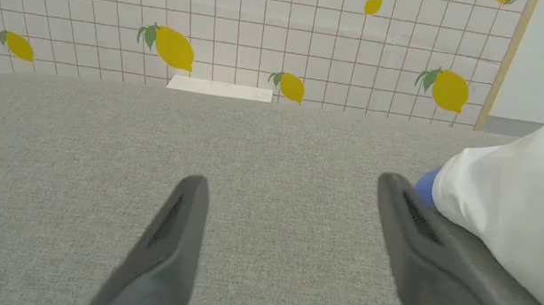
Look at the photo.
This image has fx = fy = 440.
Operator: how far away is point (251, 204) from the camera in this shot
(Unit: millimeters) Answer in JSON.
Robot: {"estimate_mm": 278}
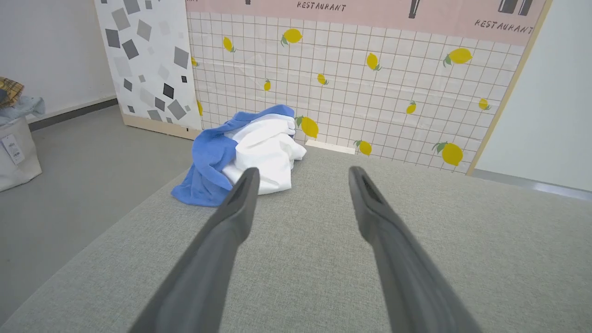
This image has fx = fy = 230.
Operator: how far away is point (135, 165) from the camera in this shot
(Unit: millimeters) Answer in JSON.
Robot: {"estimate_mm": 1045}
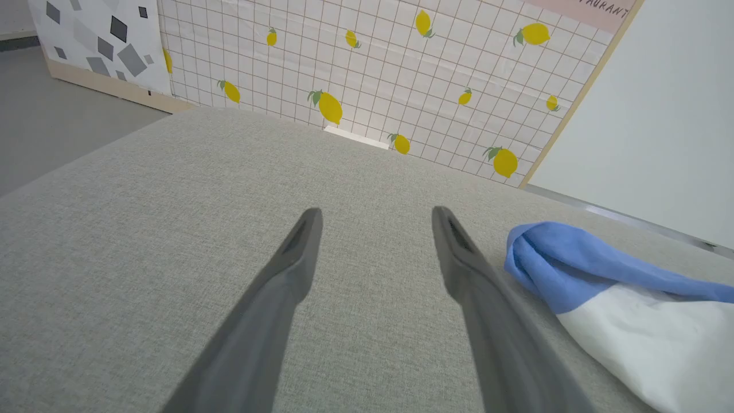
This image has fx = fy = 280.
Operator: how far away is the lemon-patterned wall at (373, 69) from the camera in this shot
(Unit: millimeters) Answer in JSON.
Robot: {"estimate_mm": 803}
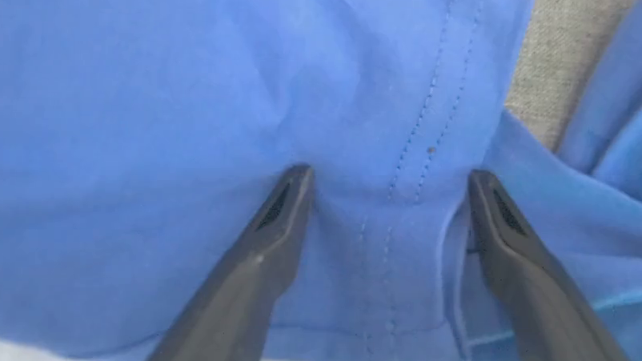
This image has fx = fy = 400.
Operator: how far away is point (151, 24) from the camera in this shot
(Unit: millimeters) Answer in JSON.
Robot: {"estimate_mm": 105}
